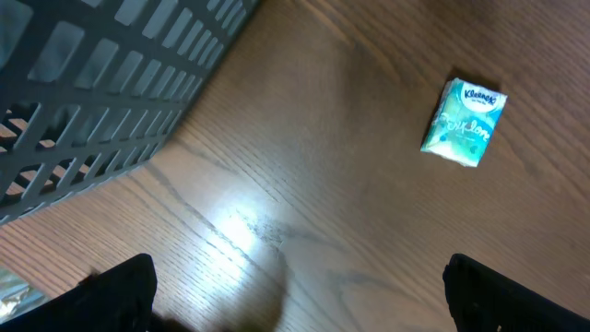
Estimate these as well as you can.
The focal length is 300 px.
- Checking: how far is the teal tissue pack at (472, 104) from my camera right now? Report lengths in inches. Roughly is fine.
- 11 in from the camera.
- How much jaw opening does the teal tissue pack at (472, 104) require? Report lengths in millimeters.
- Close to 53 mm.
